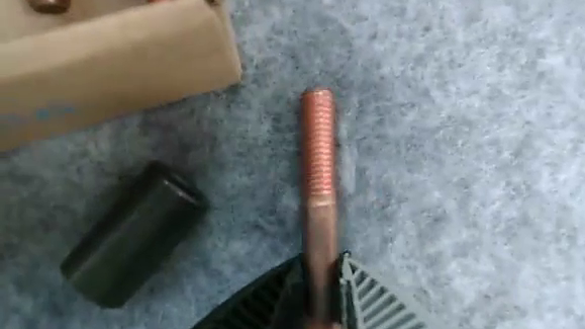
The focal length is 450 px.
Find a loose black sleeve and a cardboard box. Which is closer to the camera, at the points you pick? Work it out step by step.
Loose black sleeve: at (131, 236), depth: about 10.7 cm
Cardboard box: at (112, 58), depth: about 7.2 cm
Comparison: 7.2 < 10.7
Answer: cardboard box
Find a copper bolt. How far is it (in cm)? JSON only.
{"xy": [317, 153], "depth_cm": 11.6}
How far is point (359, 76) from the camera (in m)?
0.12
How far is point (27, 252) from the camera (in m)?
0.12
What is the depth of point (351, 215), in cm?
12.4
